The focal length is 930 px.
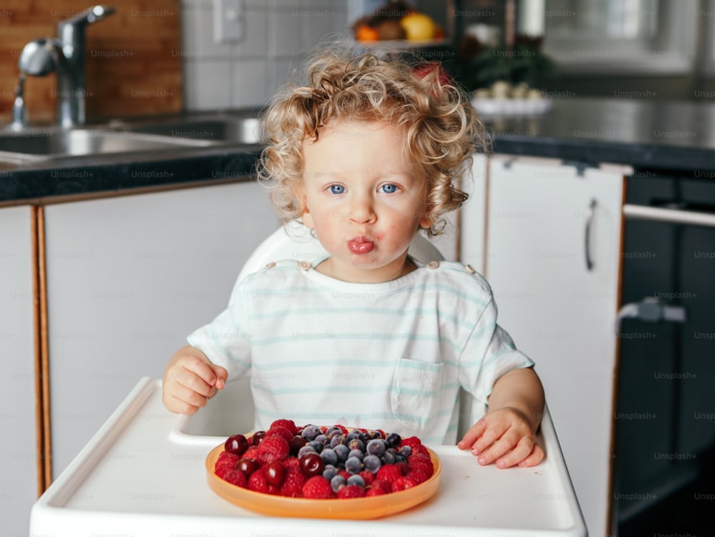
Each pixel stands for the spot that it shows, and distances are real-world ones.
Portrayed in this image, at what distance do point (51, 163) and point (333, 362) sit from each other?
68 centimetres

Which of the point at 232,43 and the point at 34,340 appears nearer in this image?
the point at 34,340

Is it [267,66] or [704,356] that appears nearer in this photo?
[704,356]

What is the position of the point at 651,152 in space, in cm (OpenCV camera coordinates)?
(54, -21, 173)

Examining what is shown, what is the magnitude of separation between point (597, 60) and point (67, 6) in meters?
2.47

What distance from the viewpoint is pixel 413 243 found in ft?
4.09

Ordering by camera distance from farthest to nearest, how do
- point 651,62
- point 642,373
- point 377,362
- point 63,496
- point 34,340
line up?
point 651,62
point 642,373
point 34,340
point 377,362
point 63,496

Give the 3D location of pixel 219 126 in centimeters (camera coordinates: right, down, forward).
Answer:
(-36, -37, 245)

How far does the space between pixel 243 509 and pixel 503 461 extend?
0.25 m

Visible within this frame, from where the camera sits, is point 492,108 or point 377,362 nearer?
point 377,362

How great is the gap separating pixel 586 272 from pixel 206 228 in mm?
755

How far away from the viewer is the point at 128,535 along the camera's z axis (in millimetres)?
676

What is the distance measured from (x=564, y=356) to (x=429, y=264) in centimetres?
90

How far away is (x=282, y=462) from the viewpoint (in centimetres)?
71

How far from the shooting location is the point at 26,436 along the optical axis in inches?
59.1

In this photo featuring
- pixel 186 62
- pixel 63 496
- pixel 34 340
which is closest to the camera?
pixel 63 496

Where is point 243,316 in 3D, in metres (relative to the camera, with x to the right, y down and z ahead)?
(-0.13, 0.06, 1.10)

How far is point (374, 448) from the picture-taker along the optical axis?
0.73m

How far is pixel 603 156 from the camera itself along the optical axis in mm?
1803

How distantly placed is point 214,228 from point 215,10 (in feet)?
3.33

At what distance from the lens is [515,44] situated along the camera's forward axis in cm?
284

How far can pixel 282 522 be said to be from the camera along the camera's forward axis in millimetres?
664

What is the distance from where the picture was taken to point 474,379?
3.55 feet
